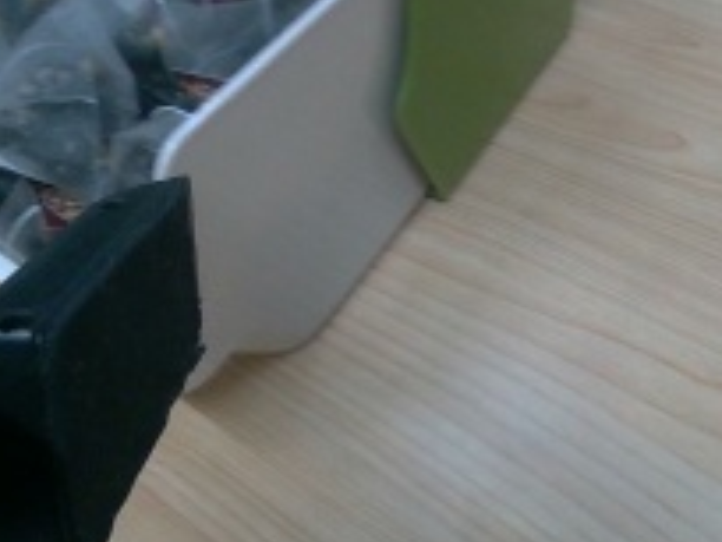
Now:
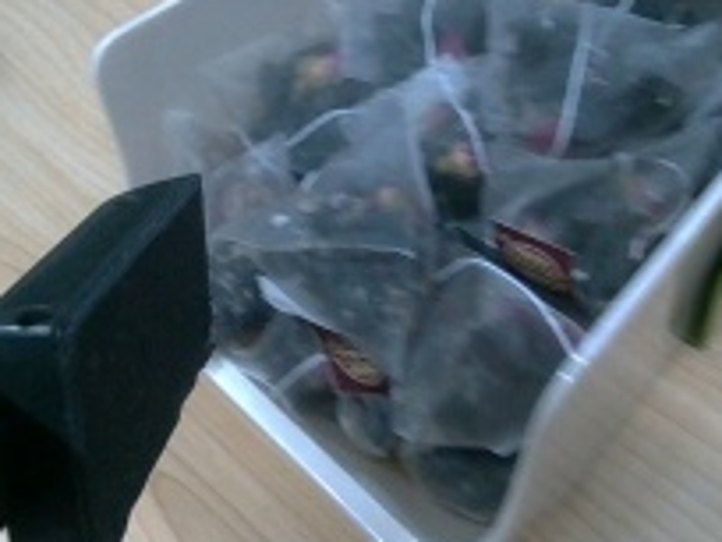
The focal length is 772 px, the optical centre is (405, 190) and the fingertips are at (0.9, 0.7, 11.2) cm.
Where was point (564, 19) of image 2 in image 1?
out of view
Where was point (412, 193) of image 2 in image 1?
[105, 59]
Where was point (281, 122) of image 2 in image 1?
[9, 28]
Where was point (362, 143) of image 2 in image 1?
[65, 27]
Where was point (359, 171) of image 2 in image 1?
[61, 49]
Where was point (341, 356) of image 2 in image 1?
[55, 203]
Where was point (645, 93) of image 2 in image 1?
out of view
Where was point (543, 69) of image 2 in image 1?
out of view
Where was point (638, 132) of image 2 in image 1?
out of view
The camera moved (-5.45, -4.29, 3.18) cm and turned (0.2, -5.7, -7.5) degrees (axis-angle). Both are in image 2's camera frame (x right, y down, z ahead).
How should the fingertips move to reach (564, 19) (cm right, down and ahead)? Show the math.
Match in image 1: out of view, so can't triangulate
Estimated depth ≈ 17.2 cm
Right of the camera = (x - centre x) * depth / focal length = (564 - 405) * 17.2 / 772 = 3.5 cm
Down from the camera = (y - centre y) * depth / focal length = (19 - 190) * 17.2 / 772 = -3.8 cm
Offset = (right, down, depth) - fingertips = (3.5, -3.8, 17.2) - (0.9, 0.7, 11.2) = (2.6, -4.5, 6.0) cm
Is that point where the fingertips would close? no
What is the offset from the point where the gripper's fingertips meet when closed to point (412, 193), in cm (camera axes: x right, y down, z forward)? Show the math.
Match in image 1: (105, 59)
Lens distortion: small
Without the rotation = (105, 59) rotated by (-0.2, 5.7, 7.5) degrees = (209, 34)
Disparity in x = 209 - 412 = -203 px
Pixels from centre = 209 - 405 = -196 px
Depth = (focal length * move right - pixels from centre * move ahead) / disparity = (772 * (-5.45) - (-196) * 3.18) / (-203) = (-4207.4 - (-623.28)) / (-203) = -3584.12 / (-203) = 17.7 cm
Right of the camera = (x - centre x) * depth / focal length = (412 - 405) * 17.7 / 772 = 0.2 cm
Down from the camera = (y - centre y) * depth / focal length = (193 - 190) * 17.7 / 772 = 0.1 cm
Offset = (right, down, depth) - fingertips = (0.2, 0.1, 17.7) - (0.9, 0.7, 11.2) = (-0.7, -0.6, 6.5) cm
Is that point where the fingertips would close? no
